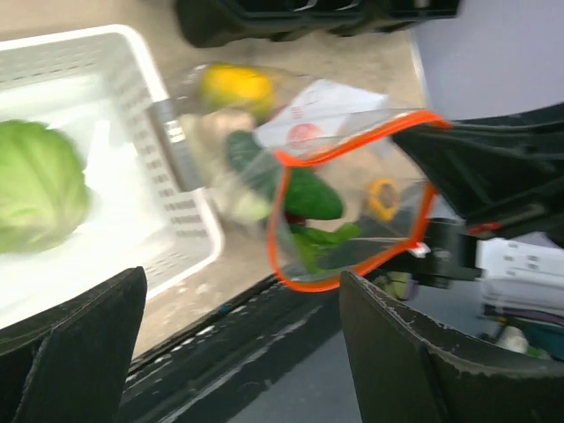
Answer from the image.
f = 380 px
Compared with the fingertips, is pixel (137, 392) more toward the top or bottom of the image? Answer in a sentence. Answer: Pixel (137, 392) is closer to the bottom edge than the fingertips.
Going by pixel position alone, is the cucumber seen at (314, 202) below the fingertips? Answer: No.
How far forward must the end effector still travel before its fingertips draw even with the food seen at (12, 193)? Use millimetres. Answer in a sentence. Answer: The along-axis distance from the fingertips to the food seen at (12, 193) works out to 99mm.
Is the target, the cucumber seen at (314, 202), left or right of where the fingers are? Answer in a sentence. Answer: Aligning the TCP with the cucumber seen at (314, 202) requires a shift to the right.
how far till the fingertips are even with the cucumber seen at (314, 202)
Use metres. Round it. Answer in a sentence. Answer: In the pointing direction, the distance still to close between the jaws and the cucumber seen at (314, 202) is 0.17m.
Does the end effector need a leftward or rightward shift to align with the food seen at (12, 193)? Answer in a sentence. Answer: The lateral correction needed for the food seen at (12, 193) is to the left.
